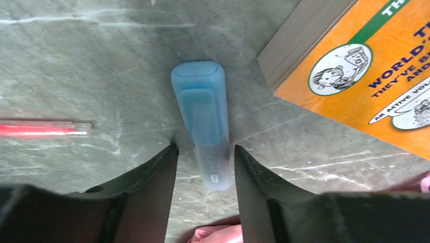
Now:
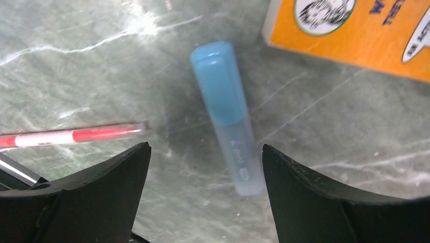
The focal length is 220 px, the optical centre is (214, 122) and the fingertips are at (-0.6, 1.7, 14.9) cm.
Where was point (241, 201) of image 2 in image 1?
[185, 190]
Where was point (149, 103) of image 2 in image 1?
[100, 103]
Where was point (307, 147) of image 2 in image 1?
[259, 155]
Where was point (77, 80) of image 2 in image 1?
out of view
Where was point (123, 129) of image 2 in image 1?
[62, 129]
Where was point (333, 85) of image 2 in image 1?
[301, 113]
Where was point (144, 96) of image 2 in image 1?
[95, 96]
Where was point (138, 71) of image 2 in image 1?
[91, 67]
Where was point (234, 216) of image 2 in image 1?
[175, 200]
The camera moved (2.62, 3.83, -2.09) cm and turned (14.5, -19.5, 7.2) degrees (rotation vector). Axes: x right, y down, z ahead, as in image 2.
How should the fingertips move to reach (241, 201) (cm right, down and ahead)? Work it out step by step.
Same point in image 1: (185, 190)
Lens distortion: small
With the camera's turn undone = (185, 190) rotated by (-14.5, 19.5, -7.2) degrees = (276, 259)
Shift in y = 259 - 201 = 58 px
Pixels from centre = 259 - 122 = 137 px
Depth = (focal length * move down - pixels from centre * move ahead) / shift = (220 * 3.83 - 137 * (-2.09)) / 58 = (842.6 - (-286.33)) / 58 = 1128.93 / 58 = 19.5 cm
Right of the camera = (x - centre x) * depth / focal length = (241 - 214) * 19.5 / 220 = 2.4 cm
Down from the camera = (y - centre y) * depth / focal length = (201 - 122) * 19.5 / 220 = 7.0 cm
From the fingertips = (right, down, depth) - fingertips = (2.4, 7.0, 19.5) - (-0.6, 1.7, 14.9) = (3.0, 5.3, 4.6) cm
Between the fingers? no
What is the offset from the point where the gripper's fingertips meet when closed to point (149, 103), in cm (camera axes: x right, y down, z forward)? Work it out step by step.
Same point in image 1: (100, 103)
Lens distortion: small
With the camera's turn undone = (100, 103) rotated by (-14.5, 19.5, -7.2) degrees = (185, 167)
Shift in y = 167 - 103 = 64 px
Pixels from centre = 167 - 122 = 45 px
Depth = (focal length * move down - pixels from centre * move ahead) / shift = (220 * 3.83 - 45 * (-2.09)) / 64 = (842.6 - (-94.05)) / 64 = 936.65 / 64 = 14.6 cm
Right of the camera = (x - centre x) * depth / focal length = (149 - 214) * 14.6 / 220 = -4.3 cm
Down from the camera = (y - centre y) * depth / focal length = (103 - 122) * 14.6 / 220 = -1.3 cm
From the fingertips = (right, down, depth) - fingertips = (-4.3, -1.3, 14.6) - (-0.6, 1.7, 14.9) = (-3.7, -3.0, -0.3) cm
Between the fingers? no
